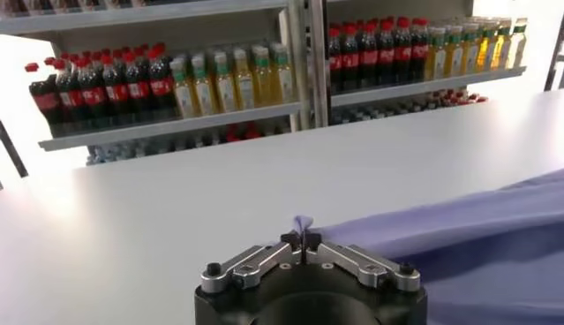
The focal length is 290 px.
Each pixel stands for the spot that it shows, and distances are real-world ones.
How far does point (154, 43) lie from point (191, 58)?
296mm

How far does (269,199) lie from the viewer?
0.358 metres

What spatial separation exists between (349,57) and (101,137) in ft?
2.976

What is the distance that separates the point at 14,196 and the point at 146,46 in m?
0.852

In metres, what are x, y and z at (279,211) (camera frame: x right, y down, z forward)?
(-0.003, 0.056, 0.333)

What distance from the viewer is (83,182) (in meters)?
0.453

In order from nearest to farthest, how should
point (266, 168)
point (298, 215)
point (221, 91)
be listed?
point (298, 215) < point (266, 168) < point (221, 91)

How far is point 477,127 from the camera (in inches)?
19.50

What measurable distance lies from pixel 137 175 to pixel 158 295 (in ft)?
0.877

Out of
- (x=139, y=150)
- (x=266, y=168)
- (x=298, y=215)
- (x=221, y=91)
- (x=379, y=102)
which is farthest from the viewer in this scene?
(x=379, y=102)

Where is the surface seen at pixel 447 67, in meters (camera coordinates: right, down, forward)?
(0.666, -0.380, 1.164)

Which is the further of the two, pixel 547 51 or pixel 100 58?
pixel 547 51

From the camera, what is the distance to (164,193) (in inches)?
15.61

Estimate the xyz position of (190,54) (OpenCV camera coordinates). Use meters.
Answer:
(-0.369, -0.434, 1.175)

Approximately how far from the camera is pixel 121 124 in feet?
3.277

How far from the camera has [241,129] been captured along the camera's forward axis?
3.996 feet

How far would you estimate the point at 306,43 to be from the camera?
0.926m

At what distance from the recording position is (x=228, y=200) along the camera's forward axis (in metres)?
0.364

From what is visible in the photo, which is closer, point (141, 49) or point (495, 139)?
point (495, 139)

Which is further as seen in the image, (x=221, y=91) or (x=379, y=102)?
(x=379, y=102)

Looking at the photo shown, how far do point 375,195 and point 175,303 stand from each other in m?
0.237

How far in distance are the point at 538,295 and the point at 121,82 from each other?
108.7cm

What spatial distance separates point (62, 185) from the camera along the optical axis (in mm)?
451
